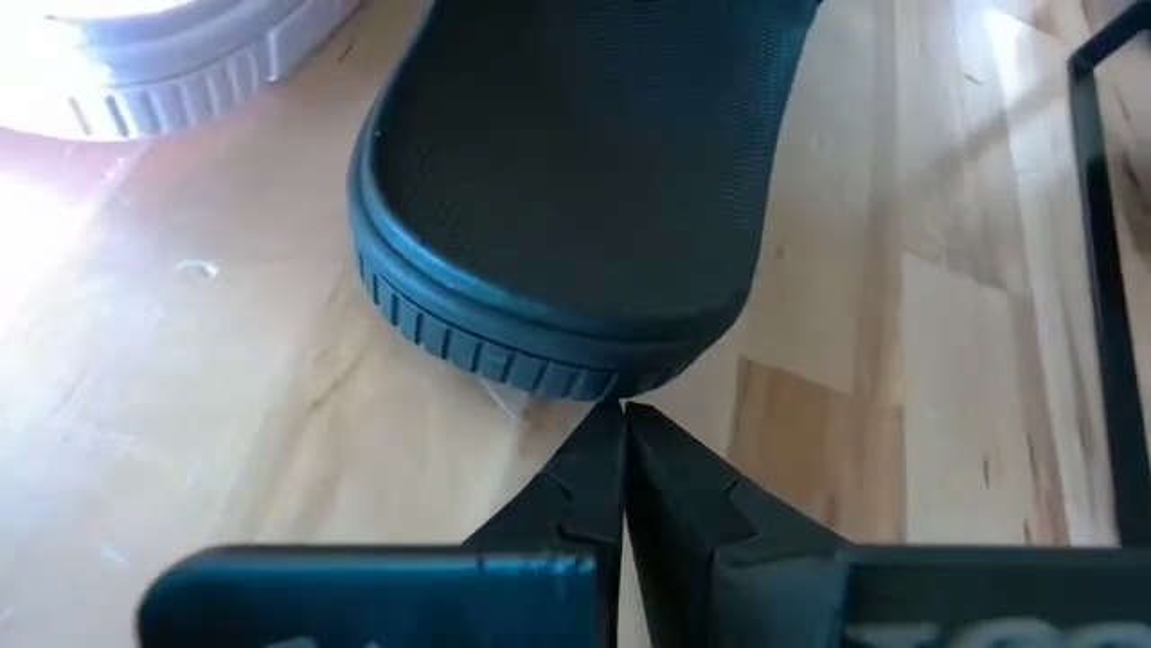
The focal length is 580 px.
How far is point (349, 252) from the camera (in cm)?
12.1
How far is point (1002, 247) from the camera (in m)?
0.174
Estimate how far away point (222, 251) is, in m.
0.114
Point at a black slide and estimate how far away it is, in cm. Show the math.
Position in the image: (565, 150)
Endpoints: (351, 199), (765, 199)
Apparent size = 765 - 351 = 414 px
True size ~ 7.8 cm
Depth = focal length * true size / apparent size = 580 * 7.8 / 414 = 10.9 cm
